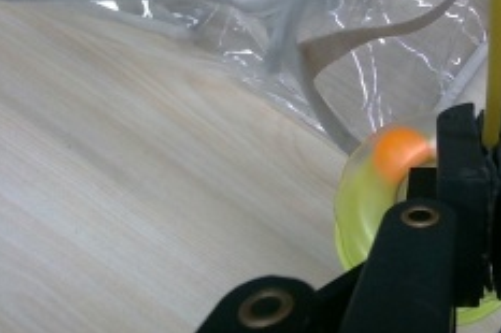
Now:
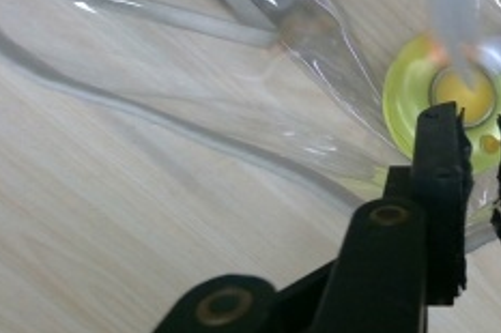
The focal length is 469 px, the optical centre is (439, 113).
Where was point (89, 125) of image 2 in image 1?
[27, 136]
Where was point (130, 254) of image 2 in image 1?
[56, 254]
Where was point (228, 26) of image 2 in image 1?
[156, 42]
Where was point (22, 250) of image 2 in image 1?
out of view
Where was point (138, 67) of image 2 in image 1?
[76, 82]
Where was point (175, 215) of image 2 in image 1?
[103, 209]
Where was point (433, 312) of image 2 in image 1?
hidden
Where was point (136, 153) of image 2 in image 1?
[69, 156]
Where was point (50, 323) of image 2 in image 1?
out of view
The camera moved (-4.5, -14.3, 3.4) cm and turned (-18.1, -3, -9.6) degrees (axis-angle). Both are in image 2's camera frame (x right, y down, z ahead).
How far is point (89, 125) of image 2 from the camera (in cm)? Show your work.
Same point in image 1: (27, 136)
Lens distortion: too large to triangulate
Depth by eye ≈ 29.2 cm
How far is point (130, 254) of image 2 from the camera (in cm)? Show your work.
Same point in image 1: (56, 254)
Lens distortion: small
With the camera's turn undone = (56, 254) rotated by (18.1, 3, 9.6) degrees = (98, 41)
Parallax in y = 41 − 254 = -213 px
Pixels from centre = 41 − 113 = -72 px
Depth = (focal length × move down − pixels from centre × move ahead) / parallax = (469 × (-14.3) − (-72) × 3.4) / (-213) = (-6706.7 − (-244.8)) / (-213) = -6461.9 / (-213) = 30.3 cm
